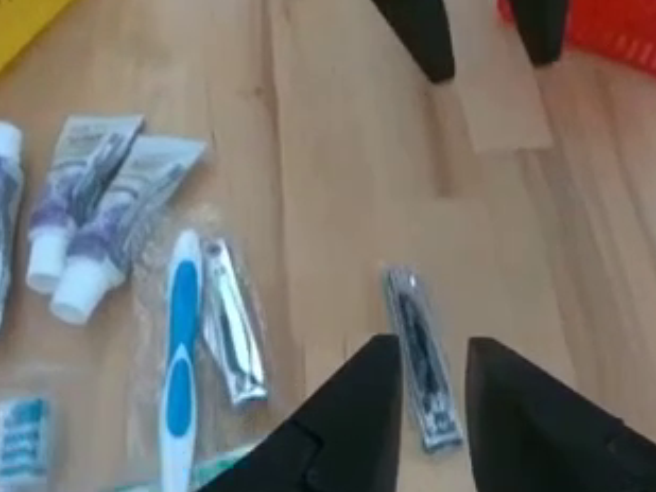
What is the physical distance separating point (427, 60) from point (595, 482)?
150 mm

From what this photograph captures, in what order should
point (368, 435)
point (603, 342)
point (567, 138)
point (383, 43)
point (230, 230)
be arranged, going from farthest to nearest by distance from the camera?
point (383, 43) > point (567, 138) > point (230, 230) > point (603, 342) > point (368, 435)

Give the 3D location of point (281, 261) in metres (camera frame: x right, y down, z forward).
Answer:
(-0.019, 0.007, 0.301)

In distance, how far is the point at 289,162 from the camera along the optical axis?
1.079 ft

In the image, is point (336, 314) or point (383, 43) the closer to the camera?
point (336, 314)

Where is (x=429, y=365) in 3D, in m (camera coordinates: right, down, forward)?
(0.041, 0.048, 0.271)

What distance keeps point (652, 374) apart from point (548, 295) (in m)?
0.052

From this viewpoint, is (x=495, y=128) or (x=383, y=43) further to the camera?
(x=383, y=43)

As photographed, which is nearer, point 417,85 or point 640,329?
point 640,329

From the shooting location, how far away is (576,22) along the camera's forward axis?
35.3cm

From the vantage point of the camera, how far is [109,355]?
0.280 metres

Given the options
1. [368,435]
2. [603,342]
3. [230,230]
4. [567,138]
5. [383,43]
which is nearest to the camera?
[368,435]

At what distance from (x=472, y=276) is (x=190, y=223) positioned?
5.00 inches

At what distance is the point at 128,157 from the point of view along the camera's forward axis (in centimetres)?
32.2

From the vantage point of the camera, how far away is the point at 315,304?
0.951ft

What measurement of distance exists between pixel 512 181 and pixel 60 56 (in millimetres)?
240

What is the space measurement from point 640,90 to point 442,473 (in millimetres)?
230

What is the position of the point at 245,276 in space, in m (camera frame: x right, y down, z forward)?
(-0.035, 0.013, 0.297)

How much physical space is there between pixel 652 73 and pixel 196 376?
278 mm

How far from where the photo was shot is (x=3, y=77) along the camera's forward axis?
1.177ft

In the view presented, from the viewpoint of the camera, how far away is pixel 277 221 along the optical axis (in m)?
0.312

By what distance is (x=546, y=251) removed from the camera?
0.301 metres

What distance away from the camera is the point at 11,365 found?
27.9 centimetres
